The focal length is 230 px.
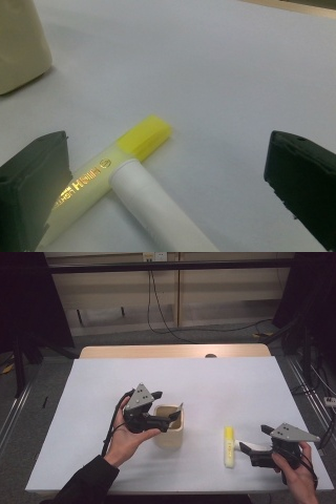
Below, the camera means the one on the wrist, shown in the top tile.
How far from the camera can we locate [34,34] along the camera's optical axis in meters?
0.20

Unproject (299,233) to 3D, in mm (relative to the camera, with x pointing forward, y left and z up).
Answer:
(141, -77, -63)

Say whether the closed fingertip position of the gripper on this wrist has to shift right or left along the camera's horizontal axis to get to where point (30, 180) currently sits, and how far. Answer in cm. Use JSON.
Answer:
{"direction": "left", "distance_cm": 3.7}

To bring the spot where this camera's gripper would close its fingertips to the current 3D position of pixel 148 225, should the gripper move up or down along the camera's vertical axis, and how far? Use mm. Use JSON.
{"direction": "down", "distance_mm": 48}

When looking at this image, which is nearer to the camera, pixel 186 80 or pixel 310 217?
pixel 310 217

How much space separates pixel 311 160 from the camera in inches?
2.89

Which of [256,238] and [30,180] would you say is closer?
[30,180]

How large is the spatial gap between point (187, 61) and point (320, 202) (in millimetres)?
214

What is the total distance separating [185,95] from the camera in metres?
0.22

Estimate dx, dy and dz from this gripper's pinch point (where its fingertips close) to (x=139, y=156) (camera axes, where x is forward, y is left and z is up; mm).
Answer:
(48, 18, -16)

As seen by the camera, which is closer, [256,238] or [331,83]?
[256,238]

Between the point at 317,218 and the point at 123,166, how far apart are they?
9.7 centimetres

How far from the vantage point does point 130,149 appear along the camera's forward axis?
159 mm

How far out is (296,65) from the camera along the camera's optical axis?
26.2 centimetres

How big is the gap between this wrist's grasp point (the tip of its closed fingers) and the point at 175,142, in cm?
7.1

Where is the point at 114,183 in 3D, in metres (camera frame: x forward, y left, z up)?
(0.136, 0.032, -0.035)

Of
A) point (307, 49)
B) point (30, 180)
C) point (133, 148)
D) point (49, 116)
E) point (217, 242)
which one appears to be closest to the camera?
point (30, 180)

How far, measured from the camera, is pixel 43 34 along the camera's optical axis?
0.21 m

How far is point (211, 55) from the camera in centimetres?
27.2

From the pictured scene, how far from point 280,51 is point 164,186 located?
0.735 ft

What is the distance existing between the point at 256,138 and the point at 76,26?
0.28 meters

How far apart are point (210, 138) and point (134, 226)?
90mm

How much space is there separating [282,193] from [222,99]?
0.467 feet

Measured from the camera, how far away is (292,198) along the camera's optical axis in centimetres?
8.3

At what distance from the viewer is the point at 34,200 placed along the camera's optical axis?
2.51 inches

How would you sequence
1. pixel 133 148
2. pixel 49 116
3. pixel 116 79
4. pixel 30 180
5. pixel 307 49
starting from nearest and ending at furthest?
pixel 30 180 → pixel 133 148 → pixel 49 116 → pixel 116 79 → pixel 307 49

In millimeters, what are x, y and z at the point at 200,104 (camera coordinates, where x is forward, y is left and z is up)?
(214, -29, 20)
